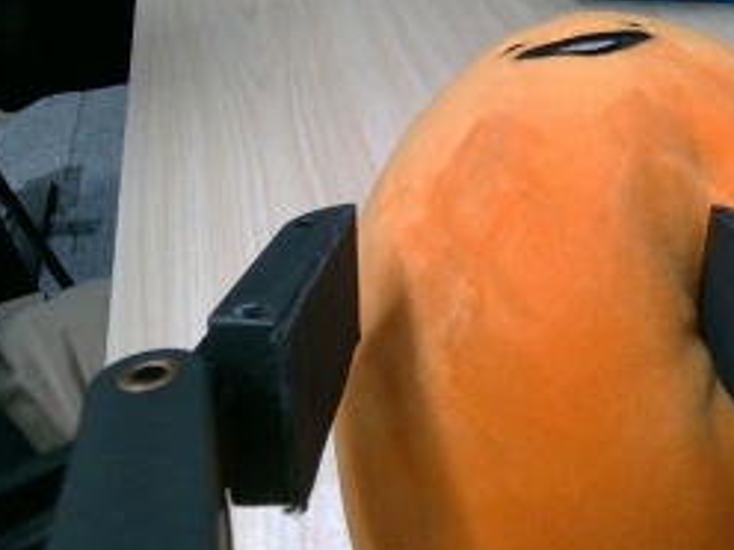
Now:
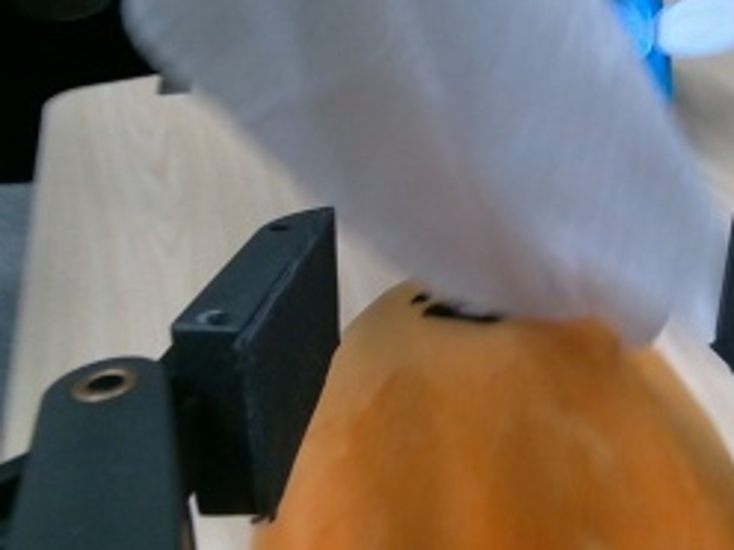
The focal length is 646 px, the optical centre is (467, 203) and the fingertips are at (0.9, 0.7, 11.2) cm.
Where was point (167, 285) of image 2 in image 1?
[261, 119]
